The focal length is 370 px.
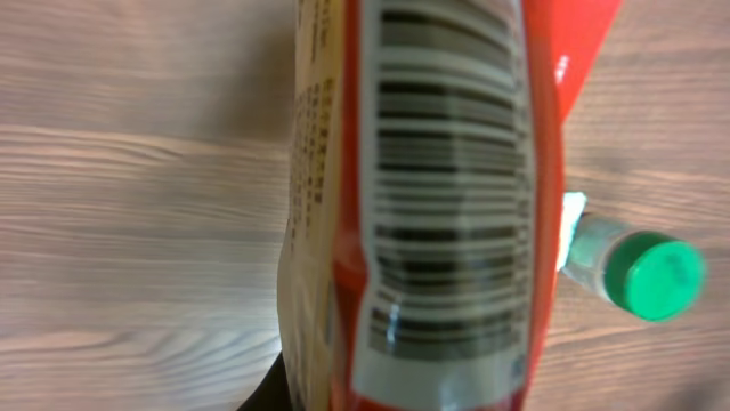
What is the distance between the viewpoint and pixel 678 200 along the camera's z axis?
1.171 feet

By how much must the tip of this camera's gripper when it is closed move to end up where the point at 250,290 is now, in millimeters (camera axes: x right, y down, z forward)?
(-95, 36, 212)

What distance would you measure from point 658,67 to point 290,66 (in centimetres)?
31.7

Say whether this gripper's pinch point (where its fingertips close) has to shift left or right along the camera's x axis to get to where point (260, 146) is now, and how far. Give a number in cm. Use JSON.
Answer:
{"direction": "left", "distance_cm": 8.0}

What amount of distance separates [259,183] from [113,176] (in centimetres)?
10.5

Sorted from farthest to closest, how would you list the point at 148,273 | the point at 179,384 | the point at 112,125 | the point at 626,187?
the point at 626,187 > the point at 179,384 > the point at 148,273 > the point at 112,125

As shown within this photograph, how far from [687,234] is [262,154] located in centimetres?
41.6

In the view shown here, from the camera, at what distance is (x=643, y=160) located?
341 mm

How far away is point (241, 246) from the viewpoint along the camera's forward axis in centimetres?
29.8

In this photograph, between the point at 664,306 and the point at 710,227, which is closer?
the point at 664,306

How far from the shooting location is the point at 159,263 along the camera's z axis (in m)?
0.29

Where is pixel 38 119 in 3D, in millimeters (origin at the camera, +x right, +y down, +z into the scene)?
(-228, -61, 255)

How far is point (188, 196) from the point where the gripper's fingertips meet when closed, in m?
0.23

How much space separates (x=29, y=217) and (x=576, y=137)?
44.1 cm

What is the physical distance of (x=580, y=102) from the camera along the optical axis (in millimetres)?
318

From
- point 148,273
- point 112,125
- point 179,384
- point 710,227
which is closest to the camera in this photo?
point 112,125

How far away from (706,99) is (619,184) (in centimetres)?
10.9

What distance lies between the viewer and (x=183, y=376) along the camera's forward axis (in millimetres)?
315

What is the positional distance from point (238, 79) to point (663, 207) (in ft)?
1.32

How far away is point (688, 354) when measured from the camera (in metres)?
0.41

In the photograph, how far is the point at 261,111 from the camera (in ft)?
0.91

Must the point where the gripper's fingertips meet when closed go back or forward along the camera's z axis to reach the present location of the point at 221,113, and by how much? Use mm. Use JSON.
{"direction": "forward", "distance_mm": 178}

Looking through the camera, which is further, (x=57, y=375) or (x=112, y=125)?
(x=57, y=375)

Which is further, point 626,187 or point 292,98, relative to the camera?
point 626,187

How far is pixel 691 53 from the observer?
12.75 inches

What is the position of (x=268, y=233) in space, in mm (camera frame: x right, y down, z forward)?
(-79, 22, 299)

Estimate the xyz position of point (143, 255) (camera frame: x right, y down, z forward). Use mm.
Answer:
(-173, 38, 286)
